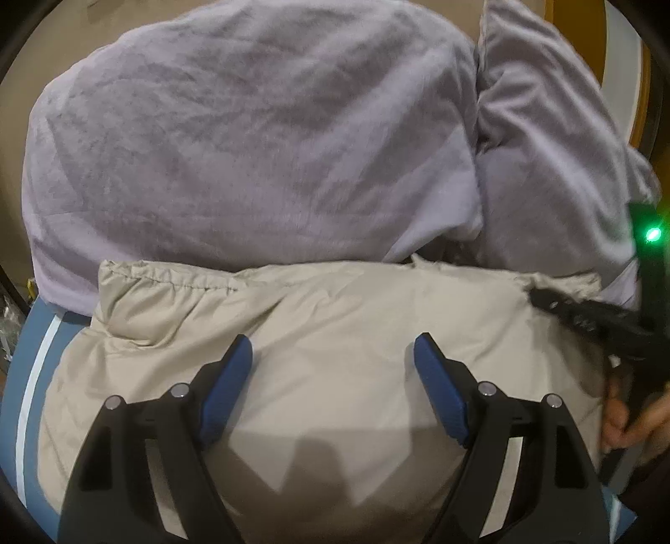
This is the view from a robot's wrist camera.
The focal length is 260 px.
camera range to point (424, 150) ... 19 cm
viewer distance to point (124, 204) ... 15 cm
measured depth of point (233, 246) ... 19 cm
